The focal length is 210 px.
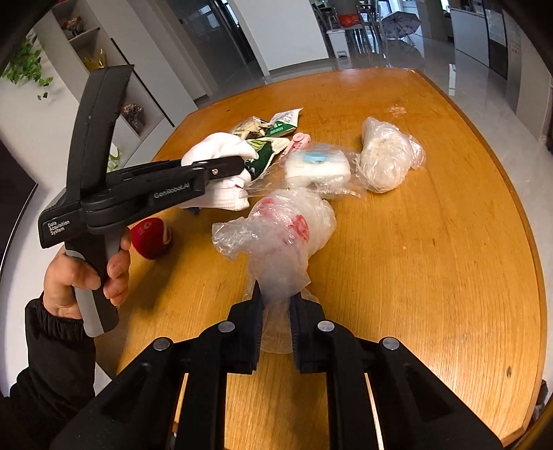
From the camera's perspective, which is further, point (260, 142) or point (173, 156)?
point (173, 156)

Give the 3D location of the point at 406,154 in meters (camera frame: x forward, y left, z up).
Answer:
(0.195, -0.146, 0.091)

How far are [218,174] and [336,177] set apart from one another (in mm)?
91

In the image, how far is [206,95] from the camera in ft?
7.680

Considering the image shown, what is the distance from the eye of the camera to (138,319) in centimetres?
23.8

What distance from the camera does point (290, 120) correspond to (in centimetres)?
33.2

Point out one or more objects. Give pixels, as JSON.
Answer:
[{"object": "crumpled clear plastic bag", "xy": [277, 239]}]

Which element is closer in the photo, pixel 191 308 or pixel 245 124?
pixel 191 308

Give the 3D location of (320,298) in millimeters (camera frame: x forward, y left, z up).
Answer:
(184, -40, -57)

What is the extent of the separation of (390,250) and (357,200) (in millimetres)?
70

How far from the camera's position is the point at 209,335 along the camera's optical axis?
72 mm

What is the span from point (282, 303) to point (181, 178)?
0.322 ft

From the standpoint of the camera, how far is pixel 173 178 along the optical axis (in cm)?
12.0

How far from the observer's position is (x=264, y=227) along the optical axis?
0.399ft

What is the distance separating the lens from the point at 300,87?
448mm

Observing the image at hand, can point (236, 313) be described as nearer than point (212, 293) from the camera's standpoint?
Yes

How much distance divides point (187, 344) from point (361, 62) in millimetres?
2663

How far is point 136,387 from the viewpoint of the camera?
4.5 centimetres
